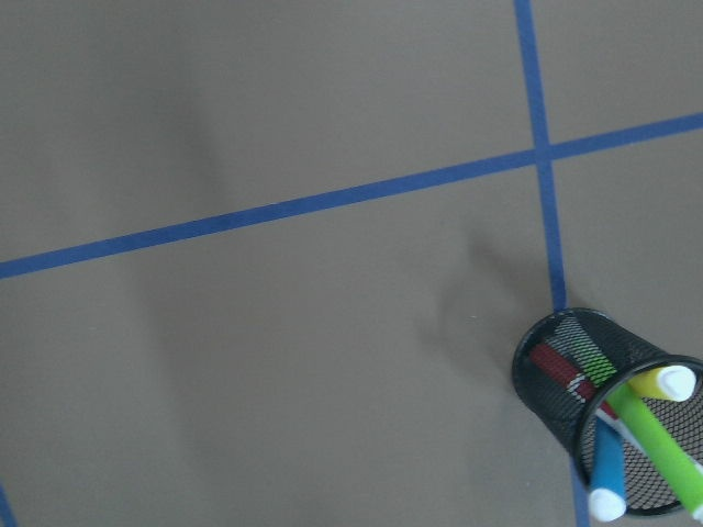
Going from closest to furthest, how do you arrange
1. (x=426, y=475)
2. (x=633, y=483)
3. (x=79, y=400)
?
(x=633, y=483) → (x=79, y=400) → (x=426, y=475)

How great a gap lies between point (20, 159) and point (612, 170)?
0.368 metres

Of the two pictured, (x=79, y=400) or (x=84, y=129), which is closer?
(x=84, y=129)

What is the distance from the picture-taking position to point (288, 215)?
0.322 meters

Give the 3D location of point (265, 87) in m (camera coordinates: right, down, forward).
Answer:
(-0.052, -0.107, 0.305)

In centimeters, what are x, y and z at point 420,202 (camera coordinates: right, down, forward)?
(4.4, -4.0, 32.5)

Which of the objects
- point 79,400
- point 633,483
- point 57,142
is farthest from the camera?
point 79,400

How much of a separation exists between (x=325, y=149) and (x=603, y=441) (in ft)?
0.762

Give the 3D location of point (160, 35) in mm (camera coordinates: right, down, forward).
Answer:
(-111, -134, 297)

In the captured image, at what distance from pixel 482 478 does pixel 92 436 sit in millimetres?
274

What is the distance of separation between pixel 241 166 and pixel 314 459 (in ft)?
0.678

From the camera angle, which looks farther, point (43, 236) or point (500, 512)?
point (500, 512)

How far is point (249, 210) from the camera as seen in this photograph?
0.320 m

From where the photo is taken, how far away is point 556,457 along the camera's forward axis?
0.367 m

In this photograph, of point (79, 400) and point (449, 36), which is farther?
point (79, 400)

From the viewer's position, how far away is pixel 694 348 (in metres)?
0.355

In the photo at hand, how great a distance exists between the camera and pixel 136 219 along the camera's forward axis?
0.317 meters

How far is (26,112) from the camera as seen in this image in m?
0.301

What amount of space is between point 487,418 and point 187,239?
0.778 feet

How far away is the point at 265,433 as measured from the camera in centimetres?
35.2

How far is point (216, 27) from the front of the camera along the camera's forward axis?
297mm

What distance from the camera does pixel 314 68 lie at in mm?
305

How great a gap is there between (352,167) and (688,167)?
21.8 cm
